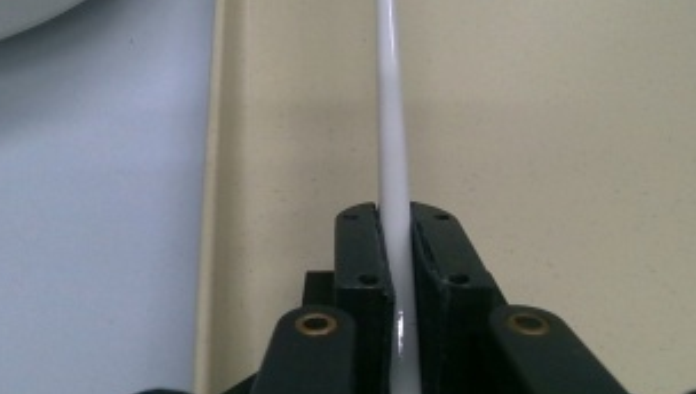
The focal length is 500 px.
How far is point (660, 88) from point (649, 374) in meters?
0.097

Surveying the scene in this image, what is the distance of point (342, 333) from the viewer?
0.066 meters

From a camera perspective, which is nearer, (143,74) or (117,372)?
(117,372)

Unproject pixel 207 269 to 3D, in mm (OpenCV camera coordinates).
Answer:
(-29, 15, 99)

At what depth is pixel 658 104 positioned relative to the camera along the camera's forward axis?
0.514 ft

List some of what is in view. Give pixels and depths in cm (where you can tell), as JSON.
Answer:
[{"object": "beige tray", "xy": [610, 115], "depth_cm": 15.1}, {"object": "white chopstick", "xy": [388, 81]}]

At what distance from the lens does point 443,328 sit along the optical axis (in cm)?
7.3

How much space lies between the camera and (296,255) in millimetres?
113

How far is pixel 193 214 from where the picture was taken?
12.0 centimetres

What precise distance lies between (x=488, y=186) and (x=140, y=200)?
0.088 metres

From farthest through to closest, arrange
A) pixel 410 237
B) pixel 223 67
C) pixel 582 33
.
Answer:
1. pixel 582 33
2. pixel 223 67
3. pixel 410 237

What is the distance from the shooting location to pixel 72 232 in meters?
0.114

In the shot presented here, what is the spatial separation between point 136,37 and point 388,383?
12.9 centimetres

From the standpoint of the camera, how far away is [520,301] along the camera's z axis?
0.113m

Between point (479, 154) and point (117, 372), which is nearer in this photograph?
point (117, 372)

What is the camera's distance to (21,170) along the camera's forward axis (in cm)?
12.1

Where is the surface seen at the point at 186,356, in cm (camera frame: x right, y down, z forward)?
(-3.4, 3.3, 10.1)
